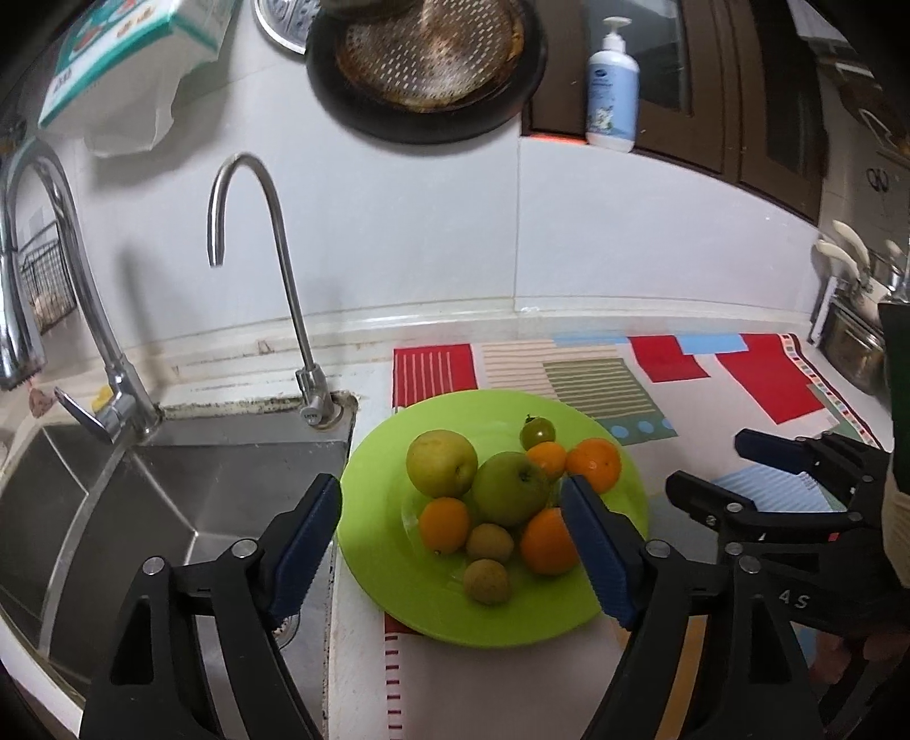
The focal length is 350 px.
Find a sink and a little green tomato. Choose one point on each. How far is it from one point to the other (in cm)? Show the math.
Sink: at (170, 501), depth ≈ 25.7 cm
Little green tomato: at (538, 432), depth ≈ 26.4 cm
Offset across the image ≈ 36.4 cm
Depth offset = 26.4 − 25.7 = 0.7 cm
Distance = √(offset across the image² + depth offset²) = √(36.4² + 0.7²) = 36.4 cm
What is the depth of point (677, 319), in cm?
41.1
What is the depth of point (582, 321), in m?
0.405
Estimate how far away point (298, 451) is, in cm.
31.8
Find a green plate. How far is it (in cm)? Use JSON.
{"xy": [387, 592], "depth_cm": 17.3}
